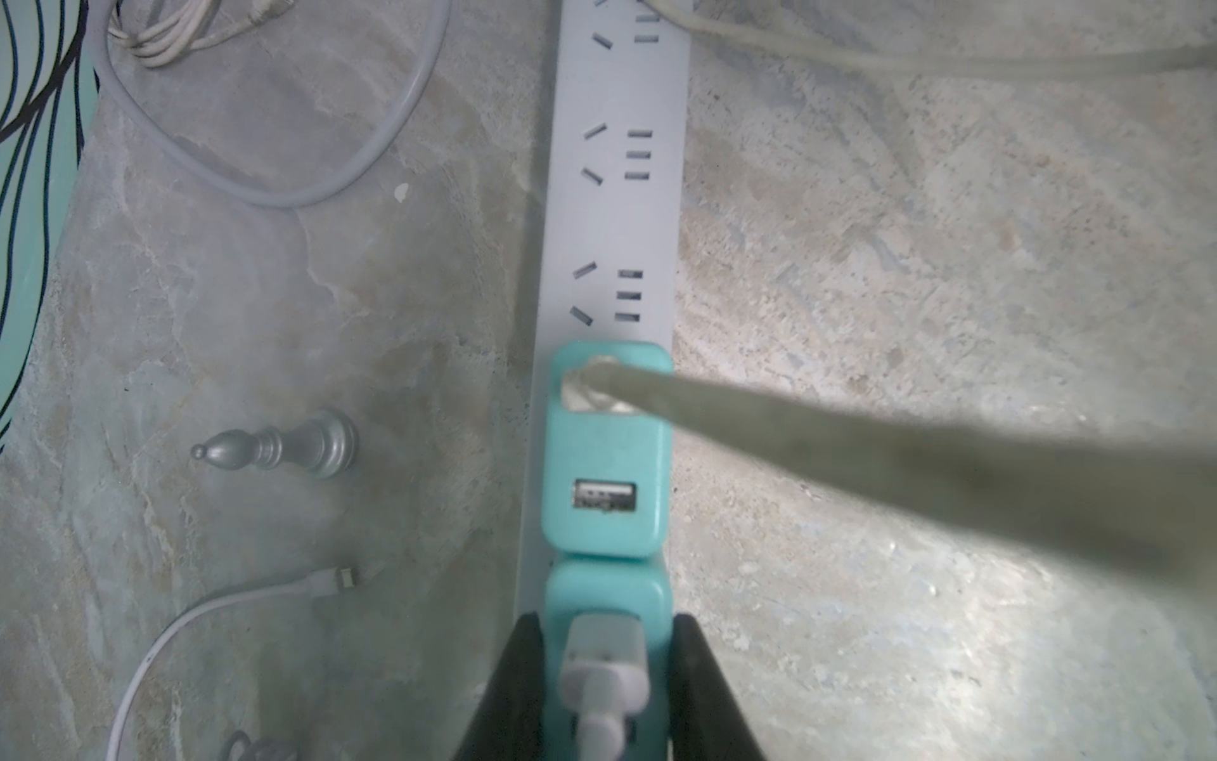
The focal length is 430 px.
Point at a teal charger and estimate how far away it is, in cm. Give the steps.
Pixel: (623, 519)
Edges: (546, 446), (670, 452)
Apparent size = √((670 − 546)² + (452 − 446)²) = 124 px
Actual size ≈ 2.2 cm
Distance = focal length × actual size / apparent size = 430 × 2.2 / 124 = 7.6 cm
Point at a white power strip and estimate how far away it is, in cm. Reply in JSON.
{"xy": [623, 54], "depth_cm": 11.8}
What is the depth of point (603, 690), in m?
0.06
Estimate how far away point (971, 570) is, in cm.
11.9
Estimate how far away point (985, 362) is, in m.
0.12
